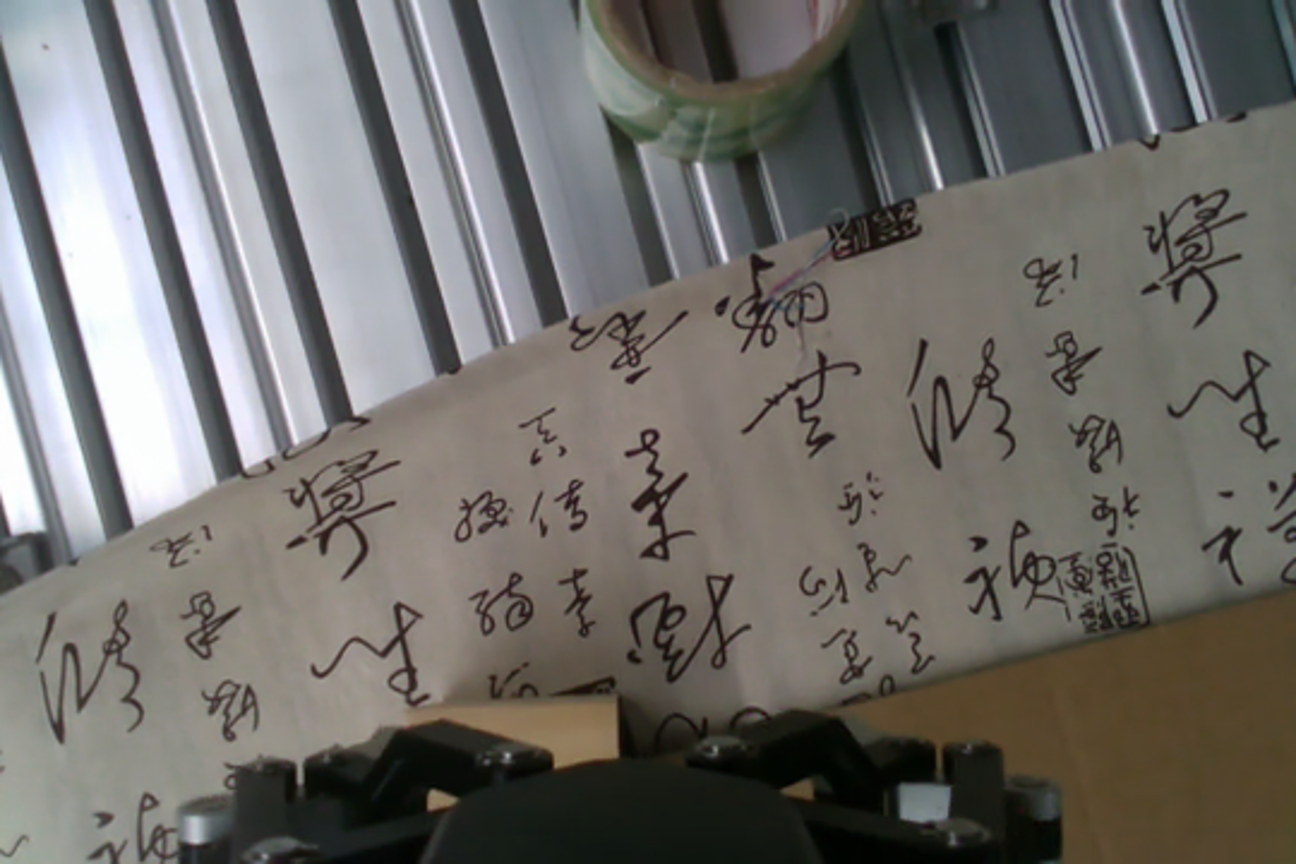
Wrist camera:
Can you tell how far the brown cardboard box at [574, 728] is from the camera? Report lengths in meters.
0.31 metres.
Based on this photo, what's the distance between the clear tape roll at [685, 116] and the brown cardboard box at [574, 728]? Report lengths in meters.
0.19 metres.
